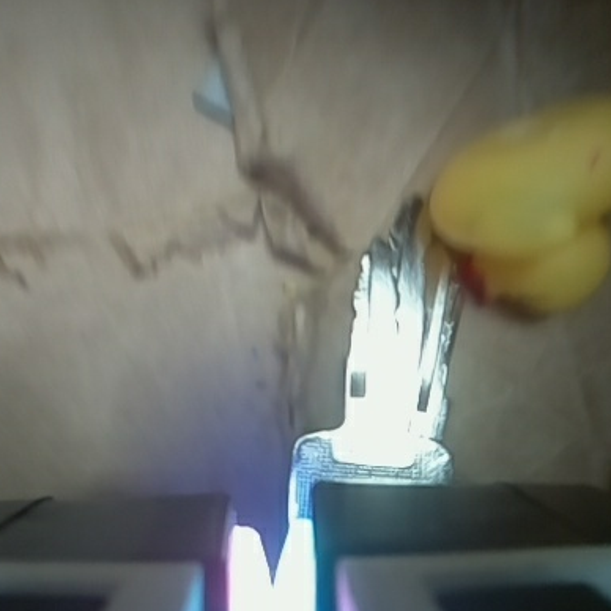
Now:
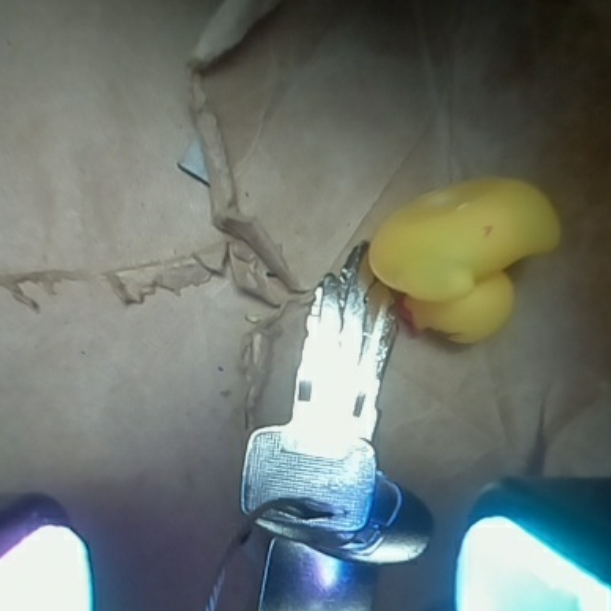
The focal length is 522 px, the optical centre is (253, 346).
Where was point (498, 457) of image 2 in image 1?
[583, 445]
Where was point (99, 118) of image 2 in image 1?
[94, 42]
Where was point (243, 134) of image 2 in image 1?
[273, 57]
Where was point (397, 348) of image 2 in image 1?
[463, 323]
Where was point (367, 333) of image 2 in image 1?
[428, 307]
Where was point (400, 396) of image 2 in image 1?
[469, 379]
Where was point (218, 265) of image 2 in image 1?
[247, 220]
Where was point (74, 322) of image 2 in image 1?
[71, 297]
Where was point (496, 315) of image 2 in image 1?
[596, 272]
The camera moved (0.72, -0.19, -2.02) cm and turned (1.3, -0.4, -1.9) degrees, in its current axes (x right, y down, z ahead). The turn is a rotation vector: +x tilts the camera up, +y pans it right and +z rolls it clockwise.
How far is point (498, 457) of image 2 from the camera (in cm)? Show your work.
Match in image 1: (583, 445)
Lens distortion: too large to triangulate
Estimated depth ≈ 11.3 cm
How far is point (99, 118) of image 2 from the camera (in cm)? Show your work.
Match in image 1: (94, 42)
Lens distortion: too large to triangulate
Estimated depth ≈ 10.0 cm
